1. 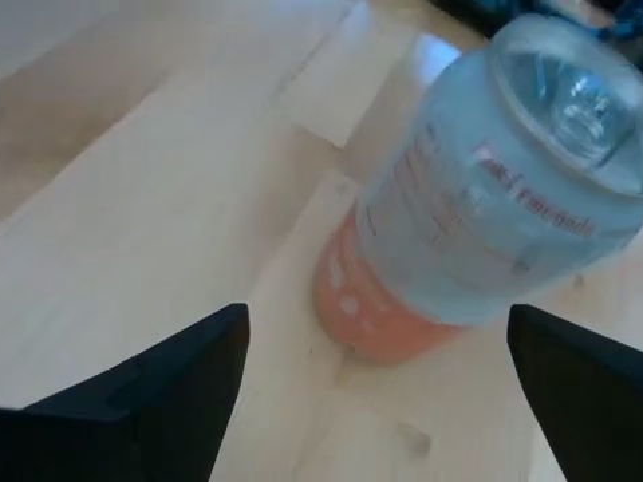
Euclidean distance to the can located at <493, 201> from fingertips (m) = 0.040
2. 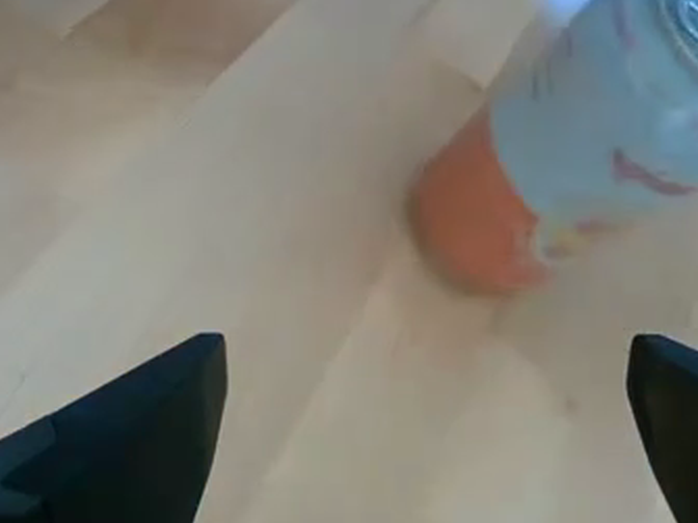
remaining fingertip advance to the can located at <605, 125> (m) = 0.094
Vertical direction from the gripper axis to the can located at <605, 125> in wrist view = up
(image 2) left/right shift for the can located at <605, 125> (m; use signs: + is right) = 0.058
